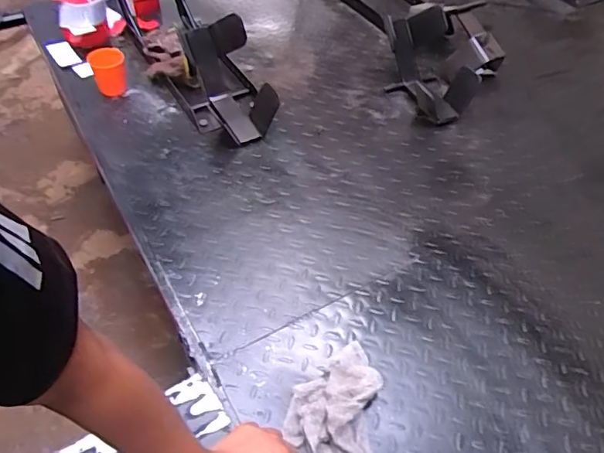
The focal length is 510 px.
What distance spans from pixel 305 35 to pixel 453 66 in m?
0.428

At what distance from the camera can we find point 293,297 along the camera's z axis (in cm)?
87.4

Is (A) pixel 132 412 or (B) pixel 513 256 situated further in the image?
(B) pixel 513 256

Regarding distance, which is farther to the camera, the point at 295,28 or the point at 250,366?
the point at 295,28

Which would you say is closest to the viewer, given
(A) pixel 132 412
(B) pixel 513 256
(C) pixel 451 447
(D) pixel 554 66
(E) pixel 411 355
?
(A) pixel 132 412

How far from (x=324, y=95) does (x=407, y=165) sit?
0.923 ft

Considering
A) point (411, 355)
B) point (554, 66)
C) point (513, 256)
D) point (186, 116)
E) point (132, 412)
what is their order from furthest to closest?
point (554, 66) → point (186, 116) → point (513, 256) → point (411, 355) → point (132, 412)

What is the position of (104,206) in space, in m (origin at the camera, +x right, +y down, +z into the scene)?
(-0.646, -0.067, 1.665)

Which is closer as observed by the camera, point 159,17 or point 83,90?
point 83,90

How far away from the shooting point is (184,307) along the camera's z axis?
84.4 cm

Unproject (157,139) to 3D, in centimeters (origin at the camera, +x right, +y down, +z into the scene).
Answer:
(-31.0, -18.7, 109.1)

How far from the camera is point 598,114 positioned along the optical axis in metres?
1.254

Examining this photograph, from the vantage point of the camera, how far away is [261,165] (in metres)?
1.063

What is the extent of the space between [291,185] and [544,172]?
543mm

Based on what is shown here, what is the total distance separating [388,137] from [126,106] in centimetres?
59.6

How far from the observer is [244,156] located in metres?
1.079

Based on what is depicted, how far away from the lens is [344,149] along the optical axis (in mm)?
1120

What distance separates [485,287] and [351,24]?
0.905 m

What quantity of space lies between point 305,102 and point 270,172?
0.849 ft

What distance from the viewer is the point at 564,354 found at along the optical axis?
2.726 feet

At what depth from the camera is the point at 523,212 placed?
3.375 feet

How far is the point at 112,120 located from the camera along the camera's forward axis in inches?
43.93

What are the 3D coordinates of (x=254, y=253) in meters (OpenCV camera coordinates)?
(-0.088, 0.050, 0.934)
